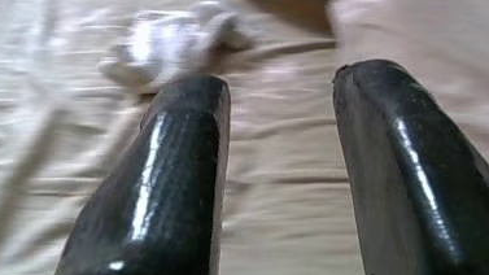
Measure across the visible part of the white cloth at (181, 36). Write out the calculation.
Physical span ≈ 18.9 cm
Edges: (103, 73), (234, 12)
Span in the image = √((234 − 103)² + (73 − 12)²) = 145 px
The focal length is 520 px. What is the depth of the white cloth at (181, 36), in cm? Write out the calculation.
Distance = focal length × physical span ÷ span in the image = 520 × 18.9 ÷ 145 = 67.8 cm
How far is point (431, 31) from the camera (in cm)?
51.3
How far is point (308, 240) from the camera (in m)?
0.467
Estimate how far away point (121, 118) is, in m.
0.616
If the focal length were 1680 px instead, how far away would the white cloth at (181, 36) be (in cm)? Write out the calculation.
Distance = focal length × physical span ÷ span in the image = 1680 × 18.9 ÷ 145 = 219.0 cm
